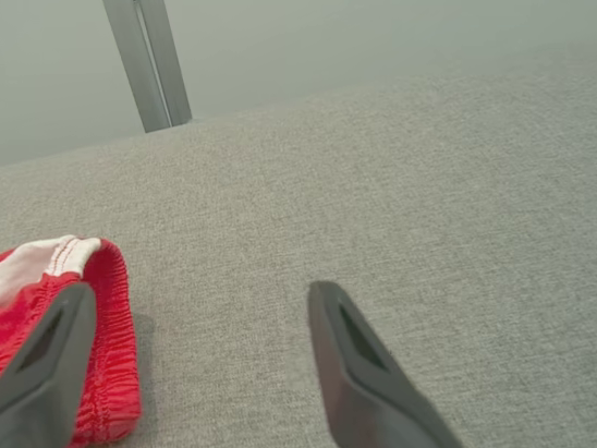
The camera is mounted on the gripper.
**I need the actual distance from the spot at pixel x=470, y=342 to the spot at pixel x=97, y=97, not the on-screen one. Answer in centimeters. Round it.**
It comes to 57 cm.

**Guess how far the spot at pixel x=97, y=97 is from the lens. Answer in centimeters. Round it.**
Its depth is about 66 cm.

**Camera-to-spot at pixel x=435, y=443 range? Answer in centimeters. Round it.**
8 cm or so.

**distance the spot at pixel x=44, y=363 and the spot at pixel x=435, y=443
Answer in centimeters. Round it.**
It's about 6 cm.

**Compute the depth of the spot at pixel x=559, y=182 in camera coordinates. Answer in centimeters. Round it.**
The depth is 31 cm.

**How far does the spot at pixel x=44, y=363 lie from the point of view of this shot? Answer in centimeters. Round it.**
About 8 cm.

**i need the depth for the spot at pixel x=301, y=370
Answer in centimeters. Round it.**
22 cm.

